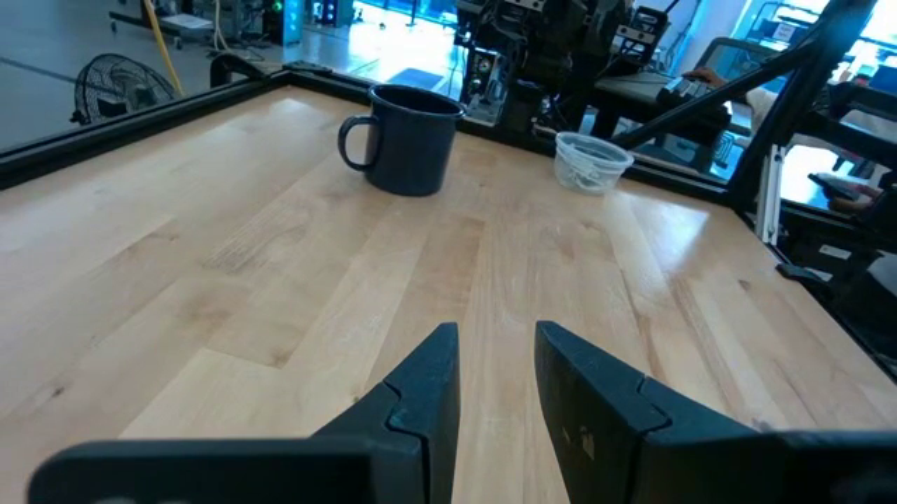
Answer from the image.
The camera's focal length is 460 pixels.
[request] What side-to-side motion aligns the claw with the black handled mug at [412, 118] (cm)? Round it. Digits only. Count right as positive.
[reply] -5
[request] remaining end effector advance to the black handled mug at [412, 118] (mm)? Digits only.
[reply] 353
